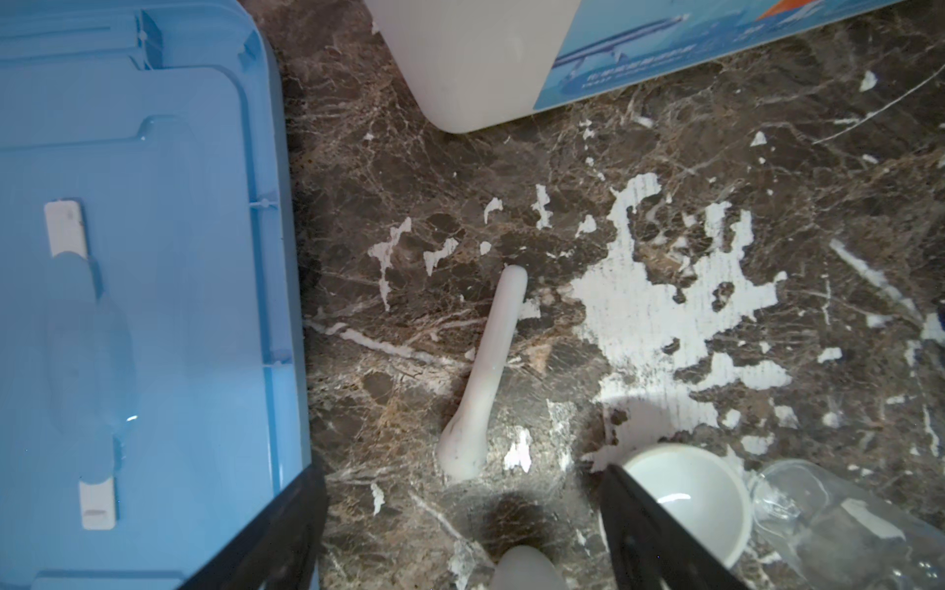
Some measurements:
**On the horizontal interval spanning the centers of the white cup and the white pestle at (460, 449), which end, left or right, is the white cup at?**
right

**If the gripper pushed the lid sideways away from itself, which way would the lid slide, left or right, from the camera's view?**
left

**Which direction should a lid resting on the white pestle be shifted in the image to cover the white cup instead, right or left?**
right

**Taking rightward in the camera view as positive, is the sideways position of the lid minus that of the gripper positive or negative?**
negative

